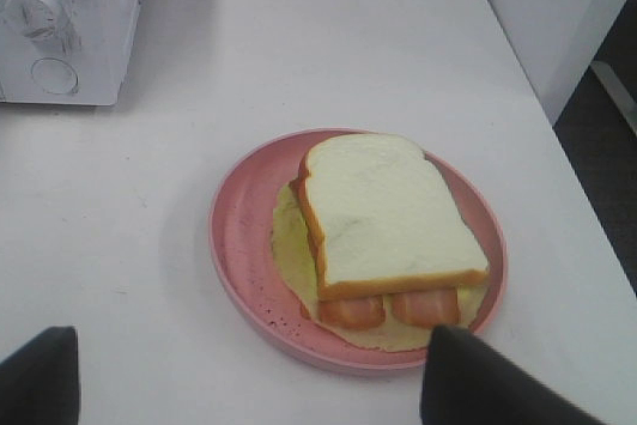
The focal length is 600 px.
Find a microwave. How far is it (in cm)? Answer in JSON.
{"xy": [26, 26], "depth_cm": 43.6}
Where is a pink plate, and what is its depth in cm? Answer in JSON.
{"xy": [244, 201], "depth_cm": 45.5}
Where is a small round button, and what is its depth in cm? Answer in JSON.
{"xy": [53, 74], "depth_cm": 48.8}
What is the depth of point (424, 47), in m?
0.62
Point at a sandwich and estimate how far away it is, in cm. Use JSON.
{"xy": [377, 254], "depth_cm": 37.9}
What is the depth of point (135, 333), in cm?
39.4
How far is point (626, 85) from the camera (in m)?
1.82
